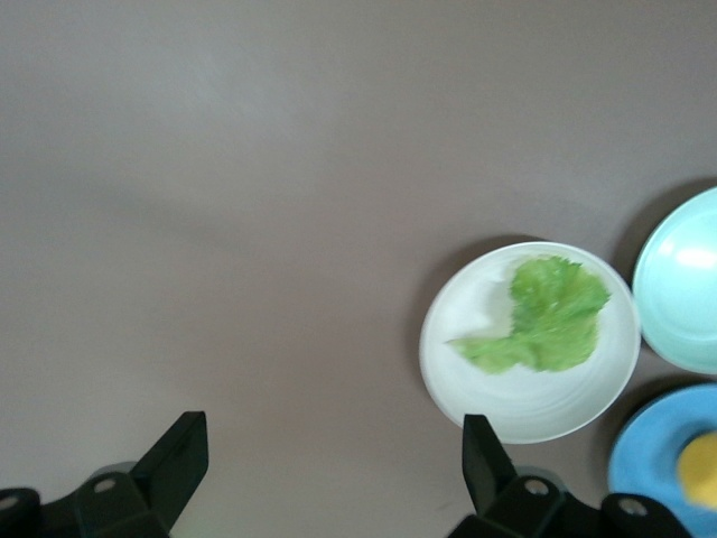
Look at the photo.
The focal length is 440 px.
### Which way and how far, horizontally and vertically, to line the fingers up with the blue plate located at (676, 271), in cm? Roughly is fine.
34 centimeters right, 4 centimeters up

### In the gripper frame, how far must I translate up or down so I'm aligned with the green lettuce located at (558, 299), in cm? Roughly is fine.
1 centimeter up

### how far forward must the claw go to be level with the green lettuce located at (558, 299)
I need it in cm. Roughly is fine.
Roughly 28 centimeters

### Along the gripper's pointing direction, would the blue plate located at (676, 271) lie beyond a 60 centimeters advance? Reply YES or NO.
NO

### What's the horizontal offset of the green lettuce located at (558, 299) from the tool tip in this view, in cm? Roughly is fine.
21 centimeters right

